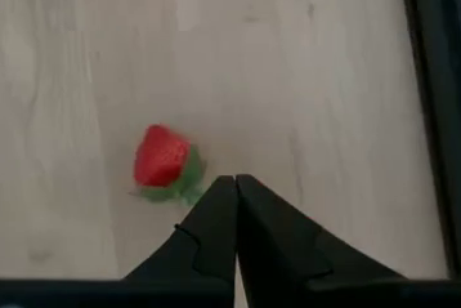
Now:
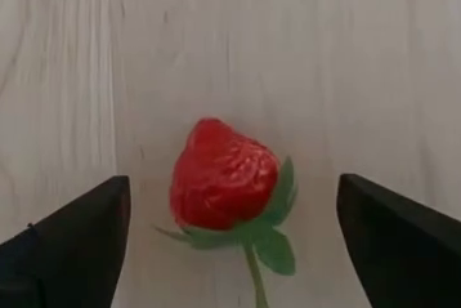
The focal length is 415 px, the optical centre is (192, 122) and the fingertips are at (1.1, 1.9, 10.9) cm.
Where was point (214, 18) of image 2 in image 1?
[156, 58]
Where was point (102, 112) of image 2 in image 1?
[90, 122]
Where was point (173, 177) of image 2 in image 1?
[134, 158]
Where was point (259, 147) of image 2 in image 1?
[181, 137]
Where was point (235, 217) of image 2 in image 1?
[169, 180]
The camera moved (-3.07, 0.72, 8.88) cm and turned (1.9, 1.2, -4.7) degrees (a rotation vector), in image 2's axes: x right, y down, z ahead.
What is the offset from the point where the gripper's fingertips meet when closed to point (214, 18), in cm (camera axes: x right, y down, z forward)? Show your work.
In image 1: (156, 58)
Lens distortion: small
Corrected for the turn = (156, 58) rotated by (-1.9, -1.2, 4.7) degrees = (152, 69)
Shift in x = 152 - 214 = -62 px
Pixels from centre = 152 - 192 = -40 px
Depth = (focal length * move right - pixels from centre * move ahead) / shift = (415 * (-3.07) - (-40) * 8.88) / (-62) = (-1274.05 - (-355.2)) / (-62) = -918.85 / (-62) = 14.8 cm
Right of the camera = (x - centre x) * depth / focal length = (214 - 192) * 14.8 / 415 = 0.8 cm
Down from the camera = (y - centre y) * depth / focal length = (18 - 122) * 14.8 / 415 = -3.7 cm
From the fingertips = (right, down, depth) - fingertips = (0.8, -3.7, 14.8) - (1.1, 1.9, 10.9) = (-0.3, -5.6, 3.9) cm
Would closing now pinch that exact spot? no
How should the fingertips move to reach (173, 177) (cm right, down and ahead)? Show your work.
In image 1: (134, 158)
Lens distortion: small
Corrected for the turn = (134, 158) rotated by (-1.9, -1.2, 4.7) degrees = (122, 167)
Shift in x = 122 - 173 = -51 px
Pixels from centre = 122 - 192 = -70 px
Depth = (focal length * move right - pixels from centre * move ahead) / shift = (415 * (-3.07) - (-70) * 8.88) / (-51) = (-1274.05 - (-621.6)) / (-51) = -652.45 / (-51) = 12.8 cm
Right of the camera = (x - centre x) * depth / focal length = (173 - 192) * 12.8 / 415 = -0.6 cm
Down from the camera = (y - centre y) * depth / focal length = (177 - 122) * 12.8 / 415 = 1.7 cm
From the fingertips = (right, down, depth) - fingertips = (-0.6, 1.7, 12.8) - (1.1, 1.9, 10.9) = (-1.7, -0.2, 1.9) cm
Would closing now pinch that exact spot? no
